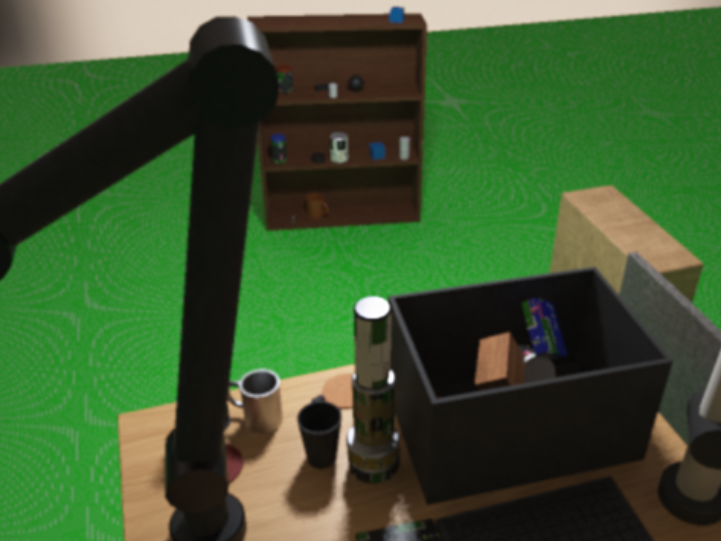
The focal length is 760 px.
The point at <156, 354> is less than 2 m from camera, true?
(1) No (2) Yes
1
please estimate depth for the mug seen at <259, 407>
(1) 1.284 m (2) 0.711 m
1
Where along the depth axis is the block seen at <499, 363>, counting from the camera?
(1) 2.232 m (2) 1.165 m
2
Which has the lower depth value, the point at <642, 427> or the point at <51, 520>?
(1) the point at <642, 427> (2) the point at <51, 520>
1
Please determine how far apart the can seen at <374, 413> and the box seen at <543, 329> are.
(1) 0.301 m (2) 1.095 m (3) 0.463 m (4) 0.712 m
1
Camera distance of the can seen at <374, 413>?
(1) 1.146 m (2) 2.094 m
1
Would you say the point at <374, 319> is behind the point at <610, 262>, depth-wise, from the camera's view?
(1) No (2) Yes
1
What's nearer the camera in this picture, the point at <346, 404> or the point at <186, 528>?
(1) the point at <186, 528> (2) the point at <346, 404>
1
